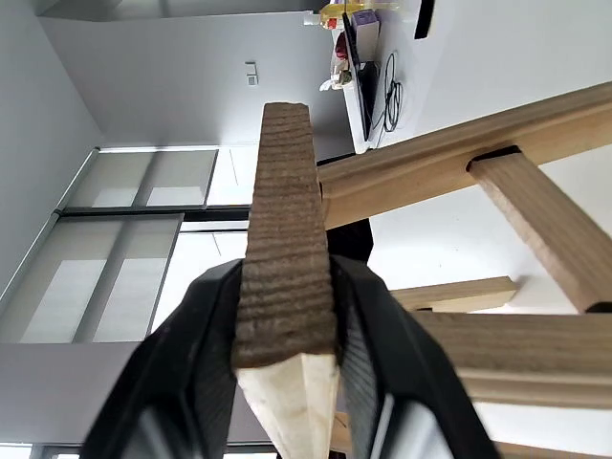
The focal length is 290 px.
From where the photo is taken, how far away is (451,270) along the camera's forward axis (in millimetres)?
413

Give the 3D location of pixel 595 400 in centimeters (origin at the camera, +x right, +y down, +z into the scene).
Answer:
(8.6, 4.4, 8.1)

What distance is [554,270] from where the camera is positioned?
0.362 ft

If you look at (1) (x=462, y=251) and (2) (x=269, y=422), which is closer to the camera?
(2) (x=269, y=422)

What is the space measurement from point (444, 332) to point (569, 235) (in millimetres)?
71

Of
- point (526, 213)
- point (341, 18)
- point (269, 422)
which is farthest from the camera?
point (341, 18)

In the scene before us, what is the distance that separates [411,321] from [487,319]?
0.050 meters

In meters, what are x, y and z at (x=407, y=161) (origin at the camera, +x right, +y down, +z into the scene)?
(0.051, -0.039, 0.133)

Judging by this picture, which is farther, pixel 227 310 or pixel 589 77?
pixel 589 77

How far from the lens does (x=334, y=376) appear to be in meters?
0.080

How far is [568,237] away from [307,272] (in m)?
0.107

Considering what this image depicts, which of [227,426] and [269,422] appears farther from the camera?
[269,422]

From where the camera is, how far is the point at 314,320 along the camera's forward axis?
77mm

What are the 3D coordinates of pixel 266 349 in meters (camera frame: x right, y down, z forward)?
(-0.008, 0.026, 0.073)

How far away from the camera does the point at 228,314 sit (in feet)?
0.244

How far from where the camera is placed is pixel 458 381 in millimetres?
54

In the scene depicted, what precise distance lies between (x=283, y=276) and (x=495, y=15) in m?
0.404

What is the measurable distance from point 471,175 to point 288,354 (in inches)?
4.98

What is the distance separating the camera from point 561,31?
228 mm

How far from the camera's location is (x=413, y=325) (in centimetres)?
6.3

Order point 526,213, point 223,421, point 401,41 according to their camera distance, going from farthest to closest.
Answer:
point 401,41, point 526,213, point 223,421

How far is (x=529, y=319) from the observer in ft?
0.309

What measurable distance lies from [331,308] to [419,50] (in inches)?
23.56
